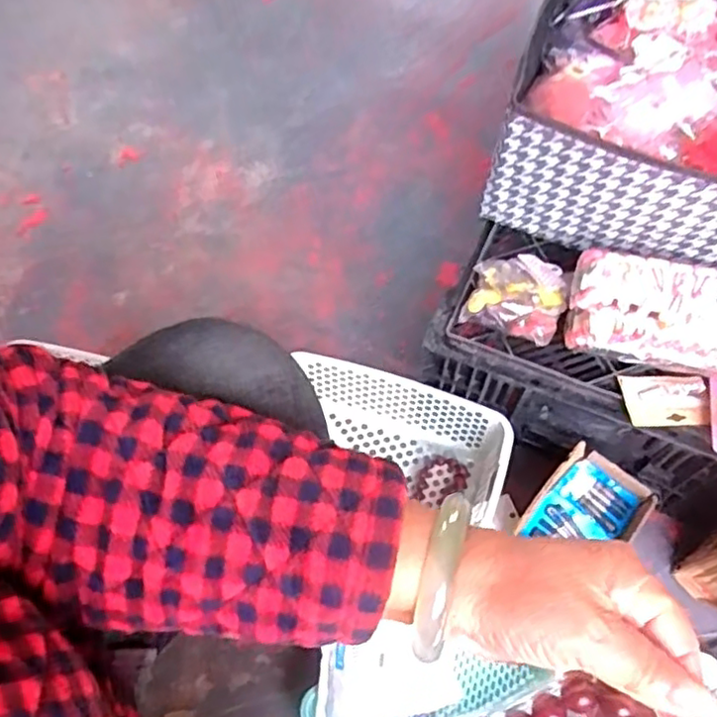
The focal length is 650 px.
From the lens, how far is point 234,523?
10.67 inches

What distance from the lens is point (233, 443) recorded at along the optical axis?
0.292 metres

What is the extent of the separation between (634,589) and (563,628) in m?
0.039

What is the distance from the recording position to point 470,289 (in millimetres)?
727

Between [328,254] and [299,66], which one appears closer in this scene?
[328,254]

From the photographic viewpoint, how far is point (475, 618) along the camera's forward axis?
0.848 feet

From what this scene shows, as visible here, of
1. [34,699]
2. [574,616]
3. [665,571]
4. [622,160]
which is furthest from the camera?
[665,571]

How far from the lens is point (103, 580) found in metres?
0.272

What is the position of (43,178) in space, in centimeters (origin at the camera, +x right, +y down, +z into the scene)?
(-54.1, -30.3, 114.6)

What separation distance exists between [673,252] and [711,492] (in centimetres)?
28.5

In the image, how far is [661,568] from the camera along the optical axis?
0.767m

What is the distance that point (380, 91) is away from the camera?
1.164 meters

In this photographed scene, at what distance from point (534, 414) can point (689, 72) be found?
0.365 m

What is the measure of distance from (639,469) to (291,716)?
0.484 meters

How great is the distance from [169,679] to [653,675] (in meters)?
0.622

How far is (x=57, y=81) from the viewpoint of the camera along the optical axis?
4.081 feet

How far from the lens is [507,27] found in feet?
4.036

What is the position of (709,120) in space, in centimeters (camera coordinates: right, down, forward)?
(32.5, -21.8, 63.5)

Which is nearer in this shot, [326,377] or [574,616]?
[574,616]

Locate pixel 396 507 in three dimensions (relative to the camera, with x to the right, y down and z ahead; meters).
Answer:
(0.016, 0.064, 0.274)

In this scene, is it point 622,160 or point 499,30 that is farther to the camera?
point 499,30

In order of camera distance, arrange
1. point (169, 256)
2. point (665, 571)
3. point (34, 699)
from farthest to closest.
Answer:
1. point (169, 256)
2. point (665, 571)
3. point (34, 699)

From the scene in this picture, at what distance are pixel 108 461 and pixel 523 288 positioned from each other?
0.514 meters
